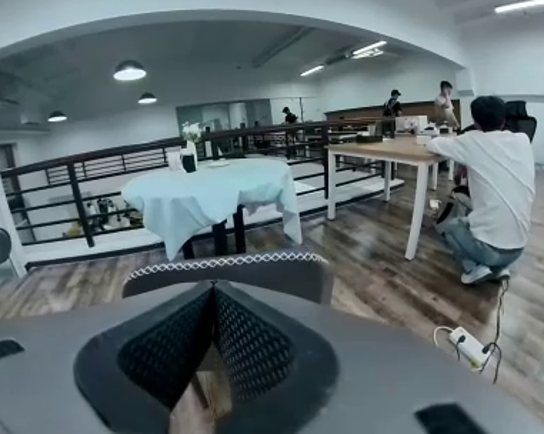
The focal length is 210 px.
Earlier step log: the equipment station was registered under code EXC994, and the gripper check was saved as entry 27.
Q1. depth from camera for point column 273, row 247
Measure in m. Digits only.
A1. 1.83

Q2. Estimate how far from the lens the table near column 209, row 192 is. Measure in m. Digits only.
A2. 0.82

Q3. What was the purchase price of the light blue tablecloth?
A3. The photo cannot show its price.

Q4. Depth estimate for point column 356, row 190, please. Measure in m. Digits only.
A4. 2.86

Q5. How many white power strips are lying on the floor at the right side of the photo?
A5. There is one white power strip on the floor.

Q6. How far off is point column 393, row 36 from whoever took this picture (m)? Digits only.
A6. 2.43

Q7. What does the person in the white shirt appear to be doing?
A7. The person appears to be crouching beside a wooden-topped table, possibly setting up or attending to equipment.

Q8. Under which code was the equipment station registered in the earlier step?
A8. EXC994

